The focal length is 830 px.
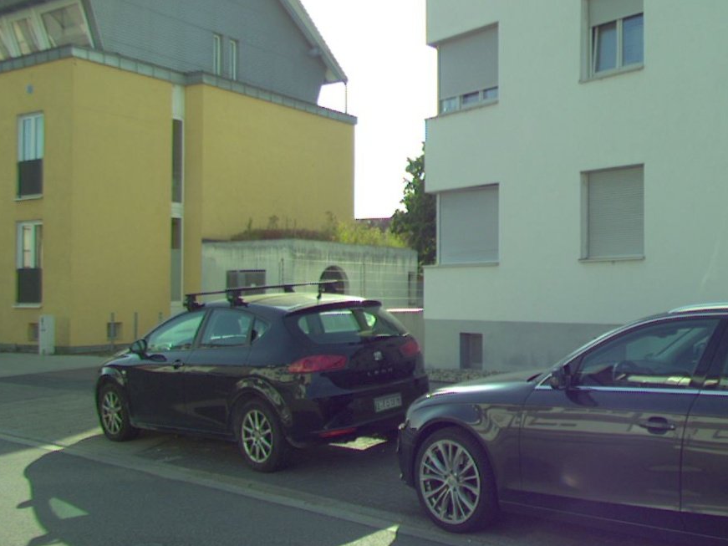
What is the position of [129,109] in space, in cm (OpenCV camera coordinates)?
(-622, -429, 2382)

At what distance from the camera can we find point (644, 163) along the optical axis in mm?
11801

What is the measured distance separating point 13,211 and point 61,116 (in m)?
3.02

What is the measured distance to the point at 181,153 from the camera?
2525 cm

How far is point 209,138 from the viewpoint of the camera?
25.0m

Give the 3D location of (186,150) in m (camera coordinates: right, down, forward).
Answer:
(-4.99, -3.43, 25.12)

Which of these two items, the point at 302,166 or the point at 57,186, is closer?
the point at 57,186

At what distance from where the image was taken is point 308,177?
28.3 meters

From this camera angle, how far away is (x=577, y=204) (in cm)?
1265

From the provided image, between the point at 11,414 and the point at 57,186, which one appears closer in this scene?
the point at 11,414

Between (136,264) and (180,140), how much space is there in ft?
12.7

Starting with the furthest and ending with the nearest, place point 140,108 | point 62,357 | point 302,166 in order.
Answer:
point 302,166 > point 140,108 > point 62,357

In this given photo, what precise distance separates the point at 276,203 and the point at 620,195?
16291 mm

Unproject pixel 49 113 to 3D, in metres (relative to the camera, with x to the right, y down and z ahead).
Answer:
(-7.98, -4.02, 23.08)

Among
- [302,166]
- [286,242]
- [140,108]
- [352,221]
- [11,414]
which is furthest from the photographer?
[352,221]

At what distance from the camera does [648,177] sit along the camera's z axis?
456 inches

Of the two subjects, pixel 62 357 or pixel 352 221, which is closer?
pixel 62 357

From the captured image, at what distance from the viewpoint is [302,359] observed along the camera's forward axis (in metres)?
7.07

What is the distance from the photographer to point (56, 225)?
2277 centimetres

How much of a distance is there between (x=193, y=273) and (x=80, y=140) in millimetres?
4577

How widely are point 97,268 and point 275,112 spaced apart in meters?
7.50

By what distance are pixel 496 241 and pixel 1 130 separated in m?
16.0

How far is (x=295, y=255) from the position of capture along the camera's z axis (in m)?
22.5
